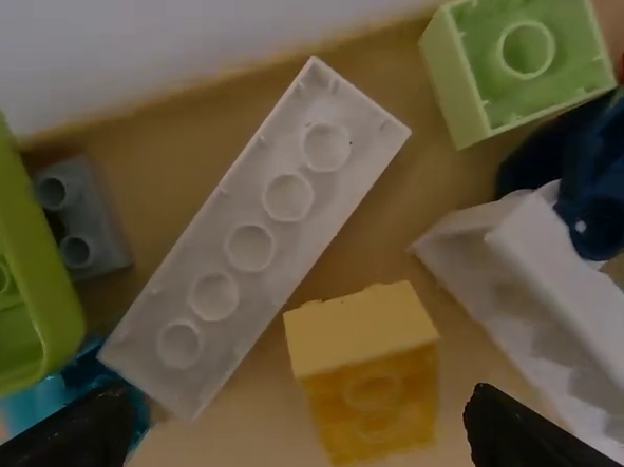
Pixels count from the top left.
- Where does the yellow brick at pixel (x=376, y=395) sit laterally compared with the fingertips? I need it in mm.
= 19 to the right
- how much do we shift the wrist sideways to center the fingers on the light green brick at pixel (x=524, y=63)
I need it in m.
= 0.054 to the right
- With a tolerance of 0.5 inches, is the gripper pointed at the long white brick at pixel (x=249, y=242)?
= nope
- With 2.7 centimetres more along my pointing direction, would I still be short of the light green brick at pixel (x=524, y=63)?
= yep
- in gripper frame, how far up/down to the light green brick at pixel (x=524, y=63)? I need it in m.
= 0.071 up
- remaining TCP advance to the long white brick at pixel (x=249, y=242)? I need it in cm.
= 2.8
